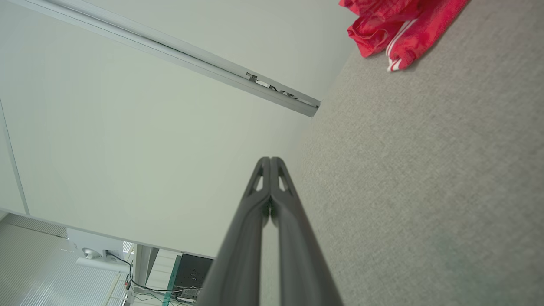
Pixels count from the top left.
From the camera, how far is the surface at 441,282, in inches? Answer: 5.1 in
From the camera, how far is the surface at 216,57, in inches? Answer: 24.1 in
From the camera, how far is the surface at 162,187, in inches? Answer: 35.2 in
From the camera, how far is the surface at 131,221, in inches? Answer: 39.8 in
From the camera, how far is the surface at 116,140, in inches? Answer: 29.8 in
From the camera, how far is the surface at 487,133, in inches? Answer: 5.1 in
